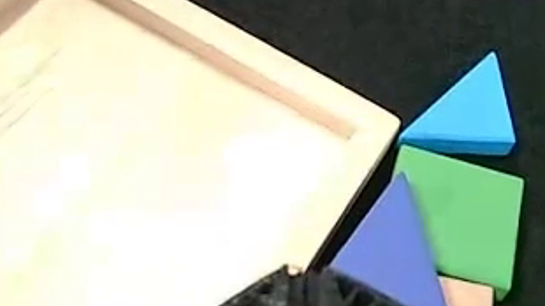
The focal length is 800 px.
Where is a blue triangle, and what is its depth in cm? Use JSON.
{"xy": [466, 118], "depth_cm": 22.6}
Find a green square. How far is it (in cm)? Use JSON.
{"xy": [466, 201], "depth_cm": 21.4}
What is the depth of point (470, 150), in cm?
22.8
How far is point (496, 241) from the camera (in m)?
0.209
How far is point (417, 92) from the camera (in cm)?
23.7
